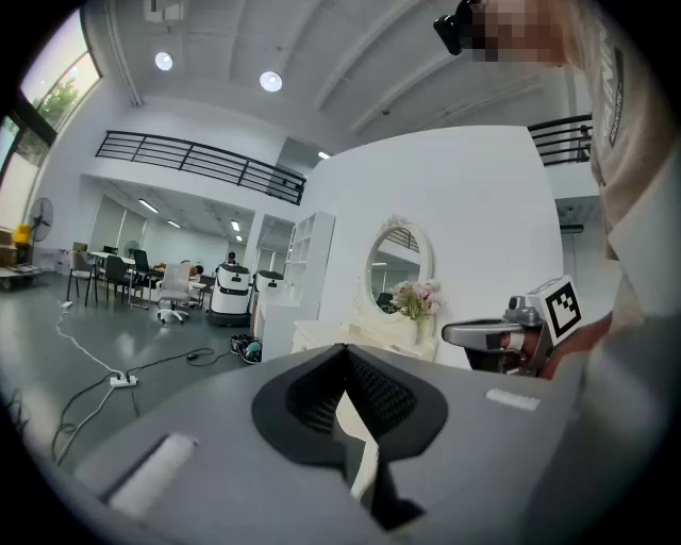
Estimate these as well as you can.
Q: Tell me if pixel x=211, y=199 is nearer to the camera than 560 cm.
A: yes
